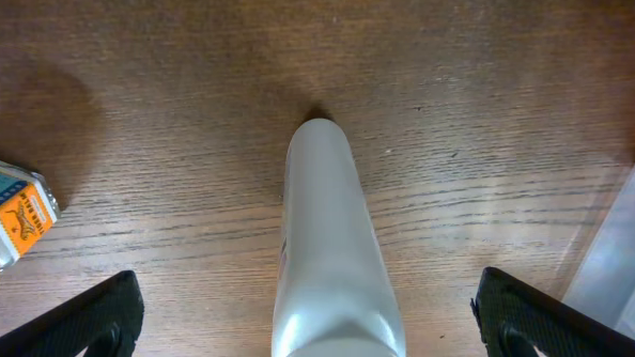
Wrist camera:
How far does the hand need to go straight ahead to be even with the bottle near (13,202)? Tell me briefly. Estimated 2.0 inches.
Which way is the bottle near (13,202) from the fingertips, left or right, and how far? Tell me briefly. 4.9 inches to the left, approximately.
